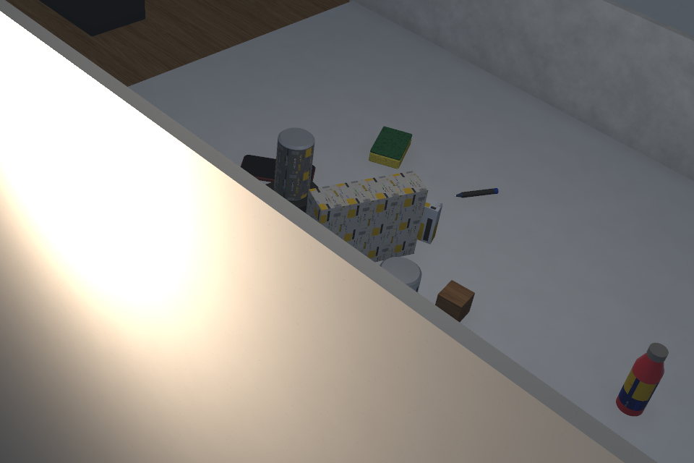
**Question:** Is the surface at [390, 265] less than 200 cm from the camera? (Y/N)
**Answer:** Y

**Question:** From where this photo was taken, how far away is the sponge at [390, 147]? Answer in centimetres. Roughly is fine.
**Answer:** 187 cm

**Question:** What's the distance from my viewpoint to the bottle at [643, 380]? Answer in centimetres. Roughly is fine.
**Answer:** 137 cm

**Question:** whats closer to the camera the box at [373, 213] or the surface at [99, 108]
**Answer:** The surface at [99, 108]

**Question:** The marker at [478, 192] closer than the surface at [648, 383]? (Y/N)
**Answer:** N

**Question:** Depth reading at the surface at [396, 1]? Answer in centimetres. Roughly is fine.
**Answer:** 234 cm

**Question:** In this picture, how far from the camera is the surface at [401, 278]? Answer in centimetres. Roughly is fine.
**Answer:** 145 cm

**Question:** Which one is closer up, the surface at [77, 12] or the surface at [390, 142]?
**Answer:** The surface at [390, 142]

